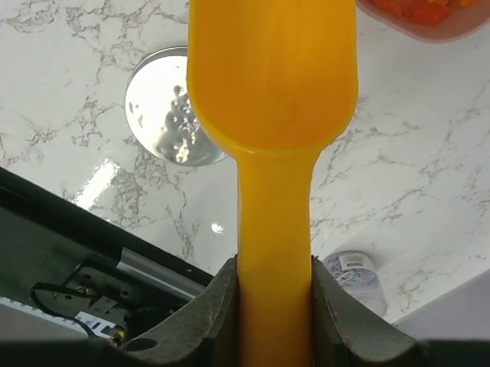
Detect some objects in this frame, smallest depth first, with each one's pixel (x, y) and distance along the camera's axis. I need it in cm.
1. orange plastic toy: [425, 14]; 23.0 cm
2. round silver lid: [160, 115]; 26.9 cm
3. clear plastic bottle: [354, 272]; 37.3 cm

